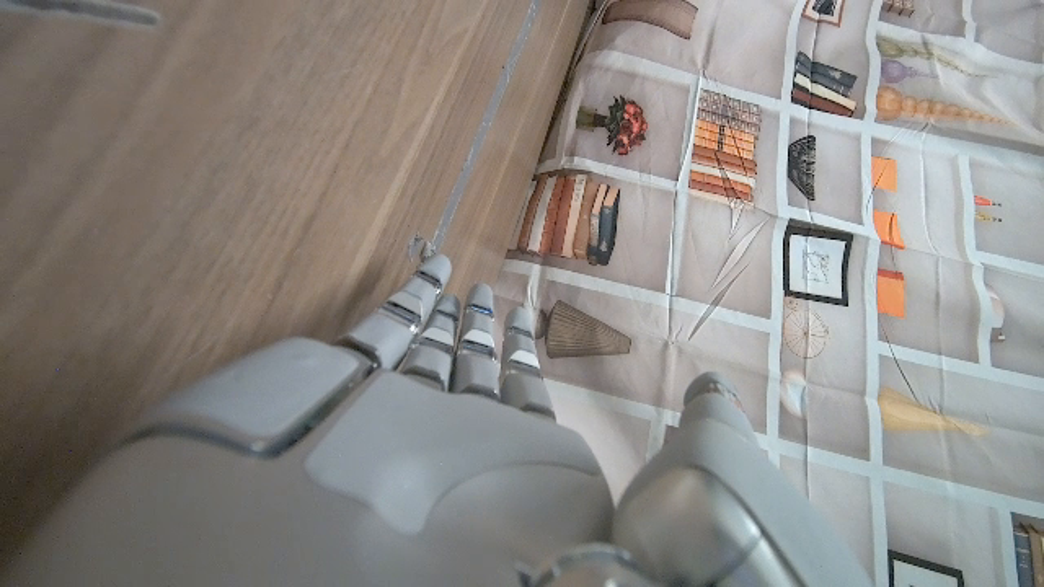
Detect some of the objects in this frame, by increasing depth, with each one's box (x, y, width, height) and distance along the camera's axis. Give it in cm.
1. thin grey strip: [432, 0, 108, 253], 28.3 cm
2. bookshelf print fabric curtain: [496, 0, 548, 585], 56.4 cm

